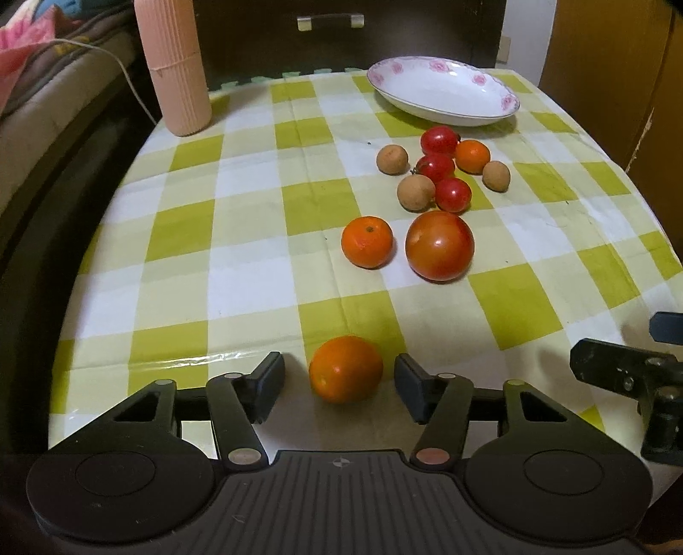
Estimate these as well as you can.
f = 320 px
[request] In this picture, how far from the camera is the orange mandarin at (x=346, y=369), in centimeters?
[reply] Approximately 14.1 cm
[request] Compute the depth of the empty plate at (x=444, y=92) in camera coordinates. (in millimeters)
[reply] Approximately 340 mm
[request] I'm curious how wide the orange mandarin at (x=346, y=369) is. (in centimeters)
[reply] Approximately 3.6 cm
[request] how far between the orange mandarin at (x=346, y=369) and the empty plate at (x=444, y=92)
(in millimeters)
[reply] Approximately 374 mm
